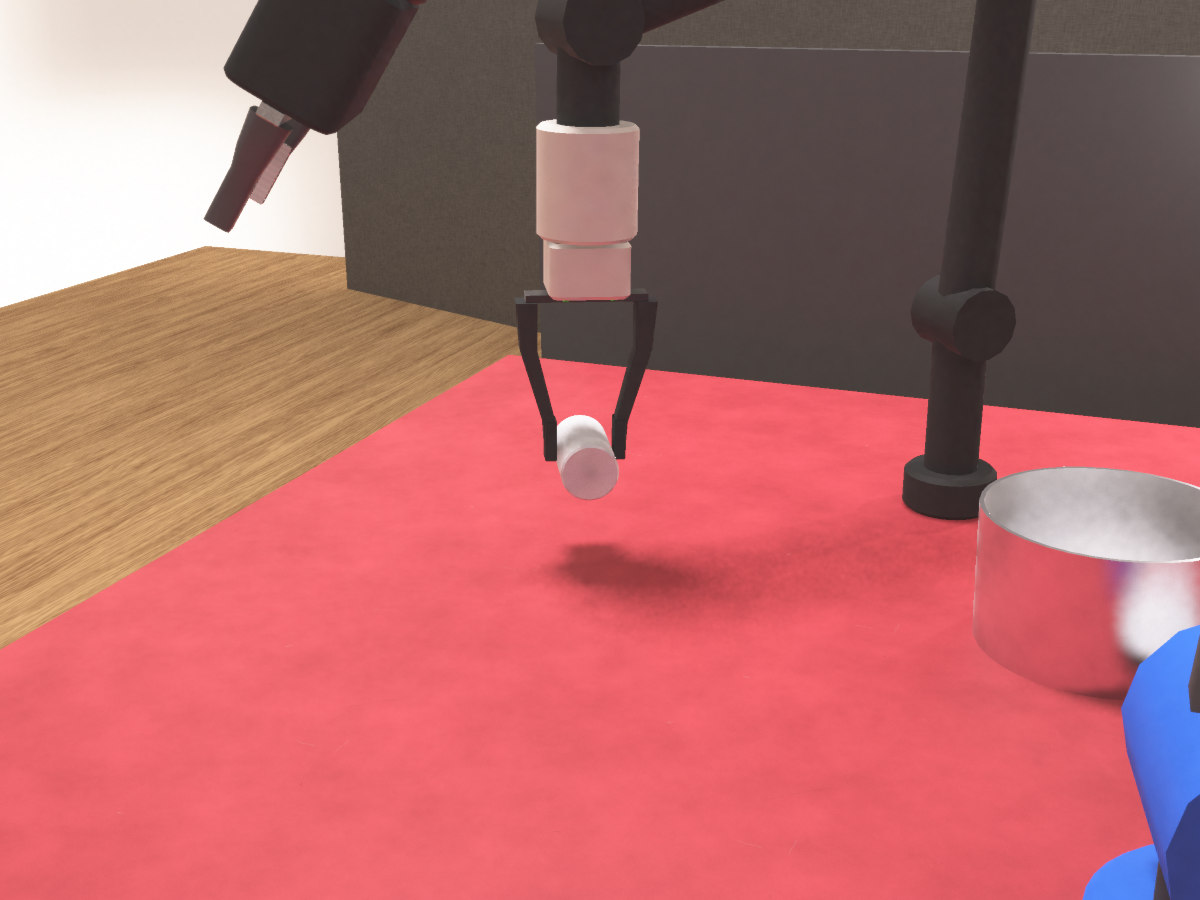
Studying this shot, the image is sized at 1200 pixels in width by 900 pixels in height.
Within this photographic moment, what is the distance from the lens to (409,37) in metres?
5.33

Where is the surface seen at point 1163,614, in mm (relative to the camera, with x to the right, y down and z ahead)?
(345, 101, 878)

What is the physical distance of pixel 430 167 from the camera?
543.3 cm

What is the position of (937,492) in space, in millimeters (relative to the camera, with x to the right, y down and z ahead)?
(276, 35, 1175)

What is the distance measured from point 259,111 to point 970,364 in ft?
2.44

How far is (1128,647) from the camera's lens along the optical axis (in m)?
0.89

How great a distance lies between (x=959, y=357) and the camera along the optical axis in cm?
114.9

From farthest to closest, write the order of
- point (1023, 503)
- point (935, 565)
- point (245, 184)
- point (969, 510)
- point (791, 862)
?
point (969, 510) > point (935, 565) > point (1023, 503) > point (791, 862) > point (245, 184)

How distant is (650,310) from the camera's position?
3.423 ft

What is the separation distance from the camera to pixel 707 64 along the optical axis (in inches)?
62.69

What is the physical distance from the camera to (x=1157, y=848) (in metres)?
0.60

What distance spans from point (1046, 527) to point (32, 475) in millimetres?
3393

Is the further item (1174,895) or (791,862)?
(791,862)

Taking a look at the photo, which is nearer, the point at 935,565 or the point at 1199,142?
the point at 935,565

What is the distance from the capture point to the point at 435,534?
116.2 cm

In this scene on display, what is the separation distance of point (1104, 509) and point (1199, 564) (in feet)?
0.53

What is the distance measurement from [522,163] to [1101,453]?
3.98 meters
